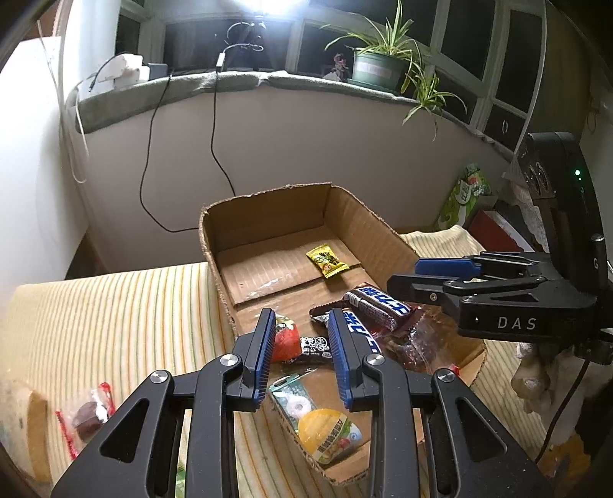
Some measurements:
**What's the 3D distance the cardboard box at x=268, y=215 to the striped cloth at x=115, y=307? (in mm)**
202 millimeters

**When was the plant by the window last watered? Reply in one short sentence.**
I can't tell from the image when it was last watered.

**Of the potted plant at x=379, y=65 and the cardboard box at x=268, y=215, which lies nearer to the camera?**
the cardboard box

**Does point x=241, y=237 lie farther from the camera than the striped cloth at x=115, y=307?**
yes

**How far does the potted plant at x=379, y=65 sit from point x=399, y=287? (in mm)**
577 millimeters

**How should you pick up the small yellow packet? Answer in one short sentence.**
Pinch it gently by its edge so the contents aren't crushed.

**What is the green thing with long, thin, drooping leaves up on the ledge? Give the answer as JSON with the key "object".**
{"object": "potted plant"}

